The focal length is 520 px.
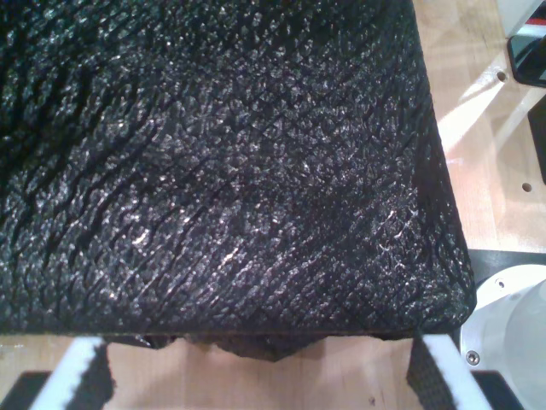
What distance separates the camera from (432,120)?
0.945 ft

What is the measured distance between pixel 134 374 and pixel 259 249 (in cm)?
12.4

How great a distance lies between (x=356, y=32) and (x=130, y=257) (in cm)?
18.5

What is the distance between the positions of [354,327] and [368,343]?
100mm

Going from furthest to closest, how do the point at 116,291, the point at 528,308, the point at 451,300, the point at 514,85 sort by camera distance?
the point at 514,85, the point at 528,308, the point at 451,300, the point at 116,291

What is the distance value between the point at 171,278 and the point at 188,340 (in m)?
0.099

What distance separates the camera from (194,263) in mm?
229

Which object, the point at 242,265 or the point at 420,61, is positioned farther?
the point at 420,61

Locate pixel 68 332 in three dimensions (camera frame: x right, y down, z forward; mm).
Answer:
(-86, 52, 221)

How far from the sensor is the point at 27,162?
0.773ft

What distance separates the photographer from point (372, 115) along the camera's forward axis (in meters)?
0.280

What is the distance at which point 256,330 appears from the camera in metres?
0.229

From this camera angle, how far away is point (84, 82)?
260 millimetres

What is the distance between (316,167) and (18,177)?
0.448 ft

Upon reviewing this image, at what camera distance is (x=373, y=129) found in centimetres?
27.5

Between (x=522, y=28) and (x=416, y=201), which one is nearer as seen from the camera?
(x=416, y=201)

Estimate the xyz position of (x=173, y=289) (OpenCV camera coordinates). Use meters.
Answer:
(-0.043, 0.035, 0.225)

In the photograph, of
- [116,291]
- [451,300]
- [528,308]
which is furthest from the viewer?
[528,308]

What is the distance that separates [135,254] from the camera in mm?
226

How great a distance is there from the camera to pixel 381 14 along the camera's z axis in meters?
0.318

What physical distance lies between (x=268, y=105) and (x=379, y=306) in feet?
0.379

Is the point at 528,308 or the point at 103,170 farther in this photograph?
the point at 528,308

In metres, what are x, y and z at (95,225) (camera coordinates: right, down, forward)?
(-0.078, 0.007, 0.228)
